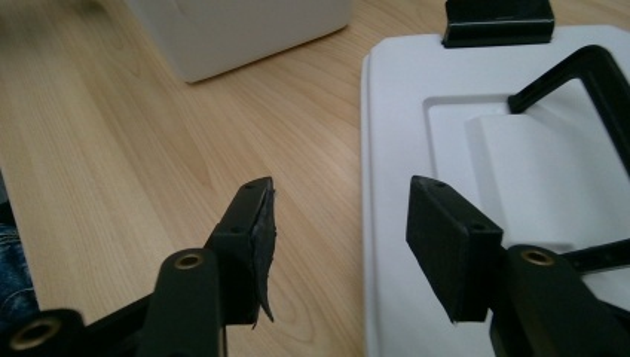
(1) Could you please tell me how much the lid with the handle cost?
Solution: I'm sorry, but the photo can't show how much the lid cost.
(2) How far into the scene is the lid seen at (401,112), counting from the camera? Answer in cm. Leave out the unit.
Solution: 20.1
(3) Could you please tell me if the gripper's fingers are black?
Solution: Yes, they are black.
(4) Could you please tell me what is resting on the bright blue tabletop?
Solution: The tabletop is actually light brown wood-grain, not blue.
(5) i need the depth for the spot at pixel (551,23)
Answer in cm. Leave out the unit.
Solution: 20.4
